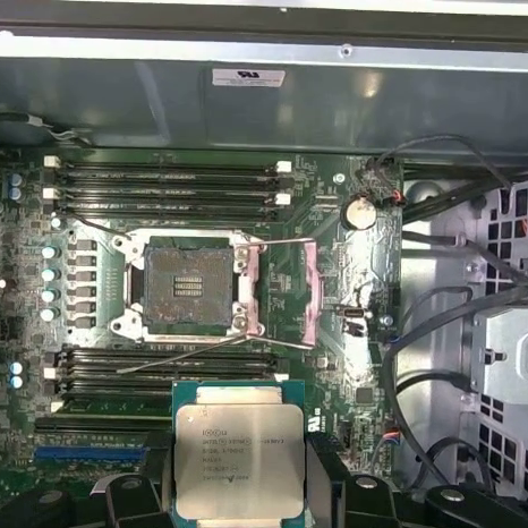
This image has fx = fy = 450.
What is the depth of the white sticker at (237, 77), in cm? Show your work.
True size ~ 3.0 cm
Endpoints: (212, 76), (283, 79)
Apparent size = sqrt((283 - 212)**2 + (79 - 76)**2) = 71 px
Distance = focal length * true size / apparent size = 450 * 3.0 / 71 = 19.0 cm
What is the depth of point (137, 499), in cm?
9.8
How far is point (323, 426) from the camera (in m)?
0.31
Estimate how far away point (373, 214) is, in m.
0.30
